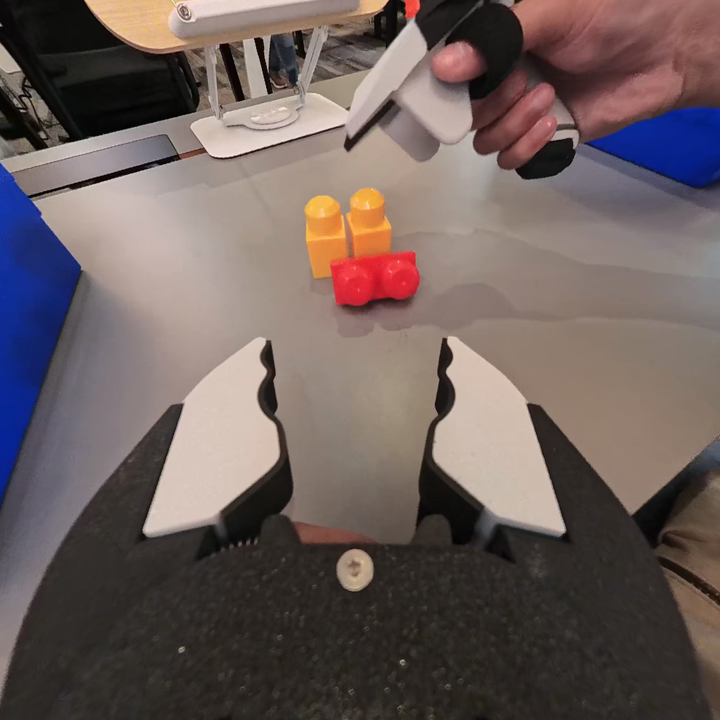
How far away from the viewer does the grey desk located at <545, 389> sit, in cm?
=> 19.4 centimetres
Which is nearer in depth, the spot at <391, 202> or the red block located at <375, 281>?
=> the red block located at <375, 281>
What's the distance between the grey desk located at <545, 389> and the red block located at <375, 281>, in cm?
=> 13.6 centimetres
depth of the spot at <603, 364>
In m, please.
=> 0.202 metres
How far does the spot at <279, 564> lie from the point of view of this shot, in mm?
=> 50 millimetres
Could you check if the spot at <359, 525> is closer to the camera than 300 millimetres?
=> yes
